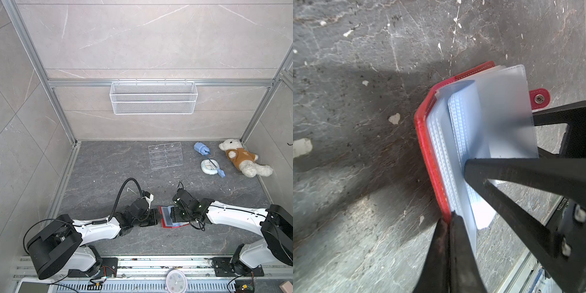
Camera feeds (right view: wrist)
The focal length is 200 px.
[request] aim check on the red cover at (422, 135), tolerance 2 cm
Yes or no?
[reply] no
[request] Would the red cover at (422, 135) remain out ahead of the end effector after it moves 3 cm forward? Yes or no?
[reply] no
